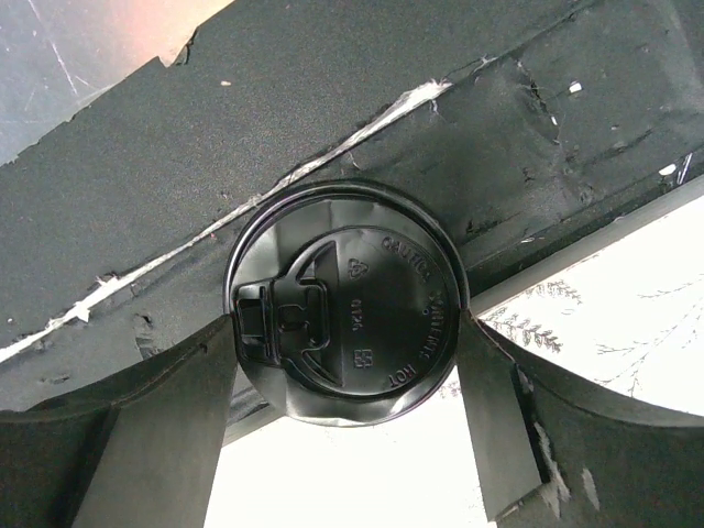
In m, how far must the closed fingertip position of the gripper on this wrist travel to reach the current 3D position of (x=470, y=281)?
0.049

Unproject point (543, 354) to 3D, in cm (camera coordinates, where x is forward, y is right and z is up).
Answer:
(16.5, 7.3, -3.3)

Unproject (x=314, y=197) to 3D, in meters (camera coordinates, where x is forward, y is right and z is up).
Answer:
(0.140, -0.012, 0.023)

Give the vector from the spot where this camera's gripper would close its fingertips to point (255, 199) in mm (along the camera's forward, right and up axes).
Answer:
(2, -32, 43)

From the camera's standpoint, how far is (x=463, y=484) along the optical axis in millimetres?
180

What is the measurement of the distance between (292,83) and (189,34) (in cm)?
3.6

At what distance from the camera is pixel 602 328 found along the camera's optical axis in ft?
0.532

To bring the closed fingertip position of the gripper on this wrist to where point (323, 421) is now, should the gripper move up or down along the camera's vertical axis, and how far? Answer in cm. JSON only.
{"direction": "down", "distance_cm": 3.3}

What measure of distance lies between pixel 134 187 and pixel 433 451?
15.3cm

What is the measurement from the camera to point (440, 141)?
0.484 ft

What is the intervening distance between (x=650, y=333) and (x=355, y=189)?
0.125 meters

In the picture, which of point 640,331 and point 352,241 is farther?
point 640,331

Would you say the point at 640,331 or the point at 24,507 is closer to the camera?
the point at 24,507

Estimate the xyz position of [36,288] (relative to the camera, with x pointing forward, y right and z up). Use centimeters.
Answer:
(16.0, -11.8, -0.7)

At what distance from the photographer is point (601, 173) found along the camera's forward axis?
15.2 cm

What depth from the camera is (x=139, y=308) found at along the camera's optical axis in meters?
0.164

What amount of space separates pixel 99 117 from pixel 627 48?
177 millimetres

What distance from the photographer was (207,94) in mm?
143

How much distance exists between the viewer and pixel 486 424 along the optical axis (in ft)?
0.372

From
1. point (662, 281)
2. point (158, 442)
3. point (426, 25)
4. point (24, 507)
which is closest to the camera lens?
point (24, 507)

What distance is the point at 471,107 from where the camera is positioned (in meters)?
0.144

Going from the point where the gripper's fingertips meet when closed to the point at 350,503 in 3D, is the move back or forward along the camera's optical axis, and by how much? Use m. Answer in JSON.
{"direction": "forward", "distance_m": 0.034}

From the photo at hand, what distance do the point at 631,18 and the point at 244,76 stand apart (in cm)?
12.6

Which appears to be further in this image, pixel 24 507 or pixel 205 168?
pixel 205 168

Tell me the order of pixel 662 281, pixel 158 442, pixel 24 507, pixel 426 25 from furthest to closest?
pixel 662 281 → pixel 426 25 → pixel 158 442 → pixel 24 507

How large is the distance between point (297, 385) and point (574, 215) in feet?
0.378

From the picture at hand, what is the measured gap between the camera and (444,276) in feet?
0.471
